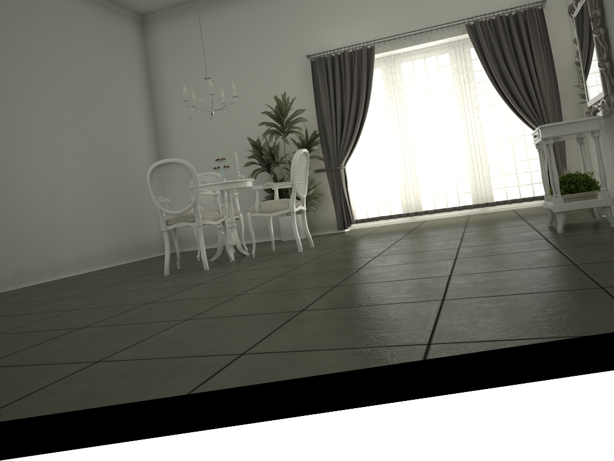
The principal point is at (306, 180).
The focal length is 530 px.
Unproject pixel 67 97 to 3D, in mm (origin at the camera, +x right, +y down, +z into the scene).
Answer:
(-3188, -1102, 7046)

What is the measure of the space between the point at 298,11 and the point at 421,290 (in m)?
6.50

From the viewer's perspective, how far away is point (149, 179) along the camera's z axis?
16.1 ft

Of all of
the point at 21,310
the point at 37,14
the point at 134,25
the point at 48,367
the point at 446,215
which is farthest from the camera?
the point at 134,25

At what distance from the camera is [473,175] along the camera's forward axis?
730 centimetres

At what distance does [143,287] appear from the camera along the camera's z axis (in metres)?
4.22

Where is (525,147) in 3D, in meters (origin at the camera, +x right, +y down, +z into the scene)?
(2.89, -0.44, 7.01)

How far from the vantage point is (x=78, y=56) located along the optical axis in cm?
738

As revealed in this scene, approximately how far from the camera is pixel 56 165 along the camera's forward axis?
6680 millimetres

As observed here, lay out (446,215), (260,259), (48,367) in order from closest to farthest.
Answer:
1. (48,367)
2. (260,259)
3. (446,215)

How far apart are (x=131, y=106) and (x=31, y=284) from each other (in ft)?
10.9

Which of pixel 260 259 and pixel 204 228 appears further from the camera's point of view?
pixel 204 228

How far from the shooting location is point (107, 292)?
13.9ft

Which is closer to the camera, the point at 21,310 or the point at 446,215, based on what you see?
the point at 21,310

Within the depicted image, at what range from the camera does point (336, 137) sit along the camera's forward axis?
25.1ft

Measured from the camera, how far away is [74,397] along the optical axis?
1.55m

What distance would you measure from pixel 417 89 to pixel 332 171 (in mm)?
1660

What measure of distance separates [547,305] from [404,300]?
60 cm

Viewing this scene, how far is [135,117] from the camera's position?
8.41 metres

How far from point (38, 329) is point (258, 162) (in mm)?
5587

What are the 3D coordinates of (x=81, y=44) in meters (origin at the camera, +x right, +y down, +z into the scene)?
(-3.18, -1.92, 7.47)

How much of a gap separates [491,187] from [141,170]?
17.2 ft

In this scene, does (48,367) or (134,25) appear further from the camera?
(134,25)
